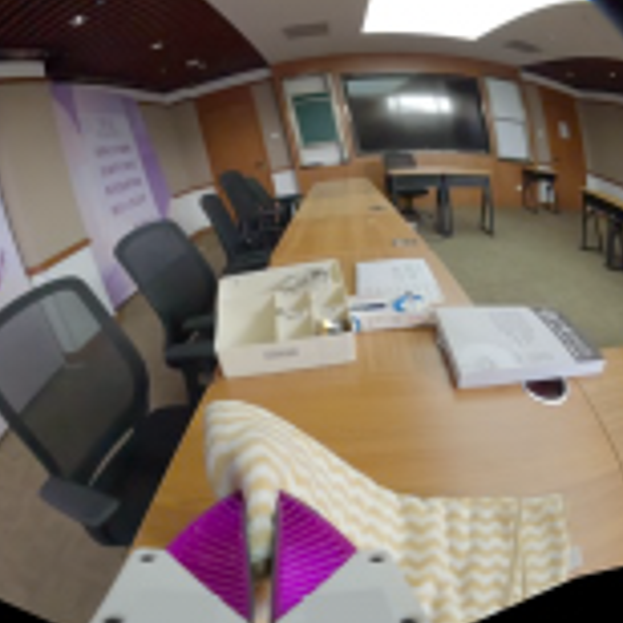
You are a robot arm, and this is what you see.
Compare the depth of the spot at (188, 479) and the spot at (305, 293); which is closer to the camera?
the spot at (188, 479)
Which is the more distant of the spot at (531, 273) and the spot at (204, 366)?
the spot at (531, 273)
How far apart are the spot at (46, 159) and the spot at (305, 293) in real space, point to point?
about 2.68 meters
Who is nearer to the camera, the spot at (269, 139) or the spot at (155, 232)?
the spot at (155, 232)
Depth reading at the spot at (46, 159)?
about 1.96 meters
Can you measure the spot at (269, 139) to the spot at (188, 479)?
about 5.72 meters
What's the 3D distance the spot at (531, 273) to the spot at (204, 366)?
about 2.89 meters
